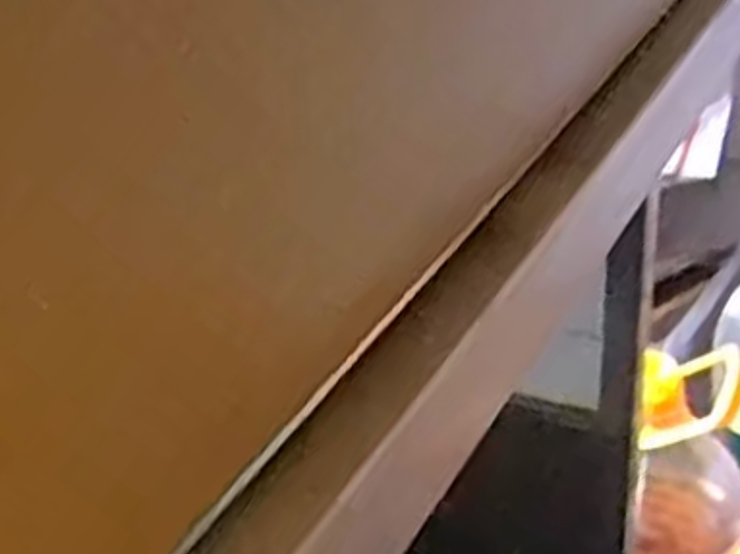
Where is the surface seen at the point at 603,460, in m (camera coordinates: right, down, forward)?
(0.150, 0.117, 0.801)

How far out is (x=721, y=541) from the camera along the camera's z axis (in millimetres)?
907

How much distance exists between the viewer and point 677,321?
1096 mm

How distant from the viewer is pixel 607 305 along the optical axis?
705mm

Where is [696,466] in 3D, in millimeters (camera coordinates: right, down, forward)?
(243, 141, 928)

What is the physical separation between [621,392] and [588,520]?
0.127 m

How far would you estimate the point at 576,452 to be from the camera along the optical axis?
801mm

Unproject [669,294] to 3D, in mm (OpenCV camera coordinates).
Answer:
(258, 15, 1076)

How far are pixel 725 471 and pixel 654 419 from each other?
112 mm

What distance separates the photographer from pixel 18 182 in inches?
33.63

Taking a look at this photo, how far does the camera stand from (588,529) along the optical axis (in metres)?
0.850

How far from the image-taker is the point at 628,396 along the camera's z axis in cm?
76.5

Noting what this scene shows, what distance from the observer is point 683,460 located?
926 mm

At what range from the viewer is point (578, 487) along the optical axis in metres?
0.823
